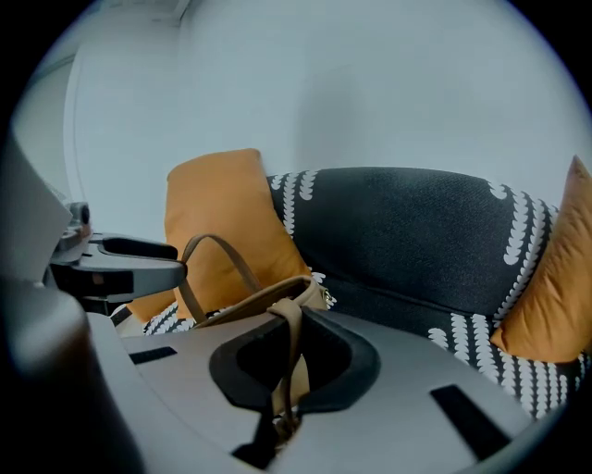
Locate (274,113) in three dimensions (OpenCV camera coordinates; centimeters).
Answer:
(-8.7, -47.5, 43.5)

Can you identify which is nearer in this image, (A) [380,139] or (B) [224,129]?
(A) [380,139]

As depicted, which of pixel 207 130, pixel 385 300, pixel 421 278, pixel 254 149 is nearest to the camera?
pixel 421 278

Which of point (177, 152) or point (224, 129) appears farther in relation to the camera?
point (177, 152)

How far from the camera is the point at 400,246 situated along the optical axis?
0.278 m

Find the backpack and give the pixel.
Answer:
[254,302]

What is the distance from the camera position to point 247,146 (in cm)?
58.2

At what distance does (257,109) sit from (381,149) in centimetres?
53.1

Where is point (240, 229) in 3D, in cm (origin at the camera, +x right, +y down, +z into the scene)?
(-15.2, -1.8, 35.8)

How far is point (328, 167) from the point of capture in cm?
40.4

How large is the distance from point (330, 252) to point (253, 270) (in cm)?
22.3

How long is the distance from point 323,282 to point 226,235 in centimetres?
31.2

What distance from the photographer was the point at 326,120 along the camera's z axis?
1.135 feet

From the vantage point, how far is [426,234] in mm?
236

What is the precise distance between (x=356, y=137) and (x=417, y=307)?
0.478 meters

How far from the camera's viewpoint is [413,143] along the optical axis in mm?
239

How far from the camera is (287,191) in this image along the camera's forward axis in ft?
1.505

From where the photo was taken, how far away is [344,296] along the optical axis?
0.363 metres
